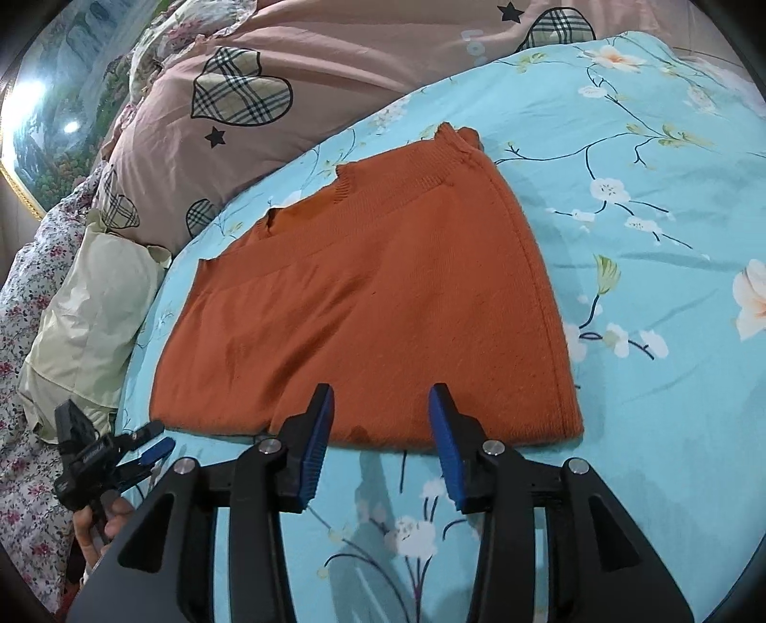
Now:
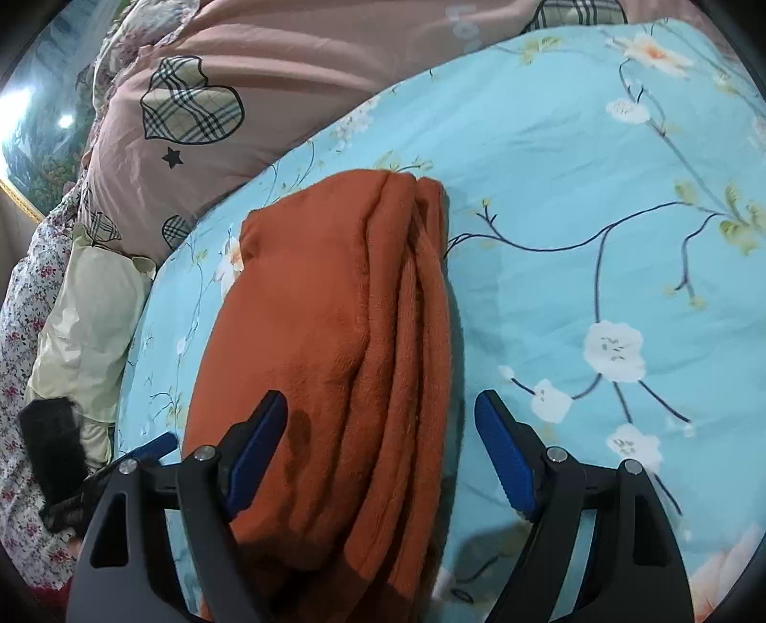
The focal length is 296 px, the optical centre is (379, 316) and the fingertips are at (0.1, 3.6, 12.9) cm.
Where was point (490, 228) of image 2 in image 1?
[516, 154]
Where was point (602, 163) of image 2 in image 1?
[582, 119]
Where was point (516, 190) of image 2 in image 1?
[528, 136]
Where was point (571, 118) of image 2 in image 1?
[558, 97]
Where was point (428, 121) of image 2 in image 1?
[455, 108]
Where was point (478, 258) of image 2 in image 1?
[514, 169]
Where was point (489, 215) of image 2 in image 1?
[514, 149]
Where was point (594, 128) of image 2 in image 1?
[574, 102]
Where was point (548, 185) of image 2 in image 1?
[548, 132]
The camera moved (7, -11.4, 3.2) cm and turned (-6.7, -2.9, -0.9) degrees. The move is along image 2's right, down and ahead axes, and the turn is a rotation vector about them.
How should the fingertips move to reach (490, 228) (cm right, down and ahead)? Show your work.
Same point in image 1: (516, 154)
Lens distortion: too large to triangulate
Estimated depth ≈ 15.6 cm
Right of the camera ≈ 6.4 cm
Down from the camera ≈ -5.1 cm
Offset = (right, down, depth) − fingertips = (6.4, -5.1, 15.6) − (0.1, 3.6, 12.9) = (6.3, -8.7, 2.7) cm
Is that point where the fingertips would close? no
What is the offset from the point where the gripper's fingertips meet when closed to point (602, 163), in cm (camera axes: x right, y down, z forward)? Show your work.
Same point in image 1: (582, 119)
Lens distortion: too large to triangulate
Estimated depth ≈ 12.0 cm
Right of the camera ≈ 13.3 cm
Down from the camera ≈ -9.2 cm
Offset = (right, down, depth) − fingertips = (13.3, -9.2, 12.0) − (0.1, 3.6, 12.9) = (13.2, -12.8, -0.9) cm
Is that point where the fingertips would close? no
